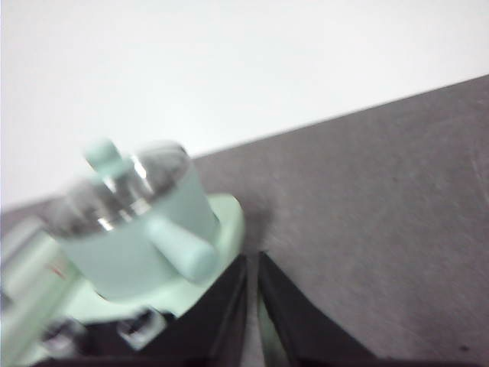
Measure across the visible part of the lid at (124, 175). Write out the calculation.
True span: about 15.2 cm
Opposite edges: (48, 214), (182, 147)
Apparent span = sqrt((182 - 48)^2 + (214 - 147)^2) = 150 px
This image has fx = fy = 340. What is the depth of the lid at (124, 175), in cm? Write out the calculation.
Distance from the camera = focal length * true span / apparent span = 340 * 15.2 / 150 = 34.5 cm
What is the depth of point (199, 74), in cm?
71.1
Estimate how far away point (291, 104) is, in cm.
71.7
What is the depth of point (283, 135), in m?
0.738
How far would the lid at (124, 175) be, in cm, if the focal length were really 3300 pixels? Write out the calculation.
Distance from the camera = focal length * true span / apparent span = 3300 * 15.2 / 150 = 334.4 cm
